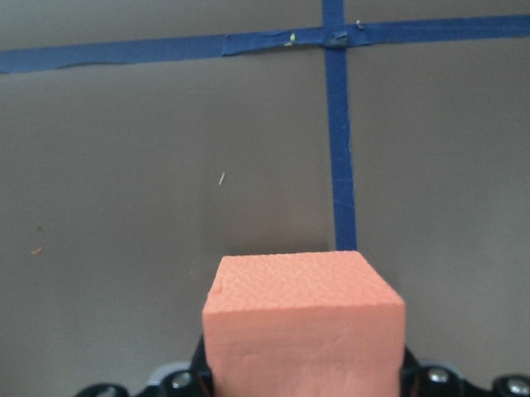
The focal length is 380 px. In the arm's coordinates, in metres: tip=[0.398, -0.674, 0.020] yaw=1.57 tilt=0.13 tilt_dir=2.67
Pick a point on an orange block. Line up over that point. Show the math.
Orange block: pixel (299, 324)
Where the gripper would land: (295, 338)
Error right in the image ≈ -0.004 m
Error up in the image ≈ 0.021 m
Image right, in the arm's axes = (cos(yaw), sin(yaw)) = (cos(1.57), sin(1.57)) = (0.001, 1.000)
Image up, in the arm's axes = (-sin(yaw), cos(yaw)) = (-1.000, 0.001)
Move = error right × image right + error up × image up = -0.004 × (0.001, 1.000) + 0.021 × (-1.000, 0.001) = (-0.021, -0.004) m
New position = tip + move = (0.398, -0.674) + (-0.021, -0.004) = (0.377, -0.678) m
Distance to move = √((-0.021)² + (-0.004)²) = 0.021 m
Lined up before moving (within 0.02 m)? 0.021 ≥ 0.02, so no
